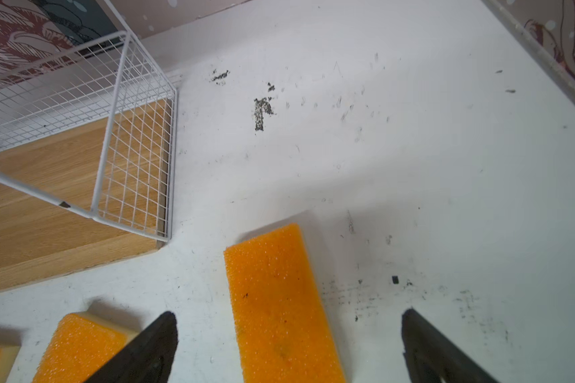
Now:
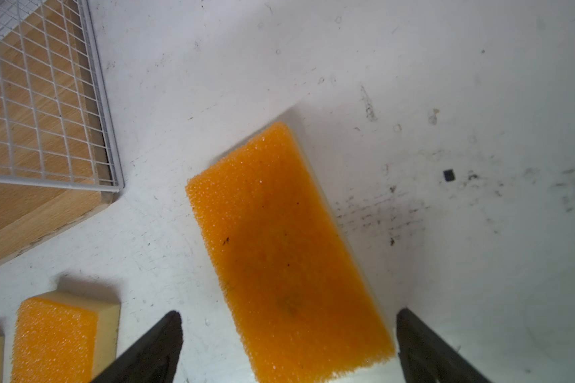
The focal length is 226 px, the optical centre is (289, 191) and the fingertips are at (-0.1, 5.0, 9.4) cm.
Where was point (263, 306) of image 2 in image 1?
[263, 349]
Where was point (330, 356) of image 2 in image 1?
out of view
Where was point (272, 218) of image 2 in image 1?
[280, 285]
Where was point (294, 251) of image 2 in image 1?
[291, 312]
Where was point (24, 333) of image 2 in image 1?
[58, 343]
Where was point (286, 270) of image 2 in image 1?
[283, 325]
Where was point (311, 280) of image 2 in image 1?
[299, 334]
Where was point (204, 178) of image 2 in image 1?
[238, 248]
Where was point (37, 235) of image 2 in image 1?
[94, 262]
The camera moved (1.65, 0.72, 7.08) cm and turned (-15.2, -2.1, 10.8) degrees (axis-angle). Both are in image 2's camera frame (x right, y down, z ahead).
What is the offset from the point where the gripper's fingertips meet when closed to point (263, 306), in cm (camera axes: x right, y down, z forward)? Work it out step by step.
Same point in image 1: (263, 349)
Lens distortion: small, but non-square pixels can throw off triangulation
Depth by eye ≈ 11.0 cm
Right of the camera ≈ -1.3 cm
Down from the camera ≈ 5.2 cm
From the fingertips = (right, down, depth) - fingertips = (-1.3, 5.2, 11.0) - (-0.1, 5.0, 9.4) = (-1.2, 0.2, 1.6) cm
Would closing now pinch that exact spot? maybe
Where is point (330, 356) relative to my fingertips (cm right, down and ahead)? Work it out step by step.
Same point in image 1: out of view, so can't triangulate
Depth by eye ≈ 10.0 cm
Right of the camera ≈ 1.8 cm
Down from the camera ≈ 6.8 cm
From the fingertips = (right, down, depth) - fingertips = (1.8, 6.8, 10.0) - (-0.1, 5.0, 9.4) = (1.9, 1.8, 0.6) cm
Would closing now pinch that exact spot? no
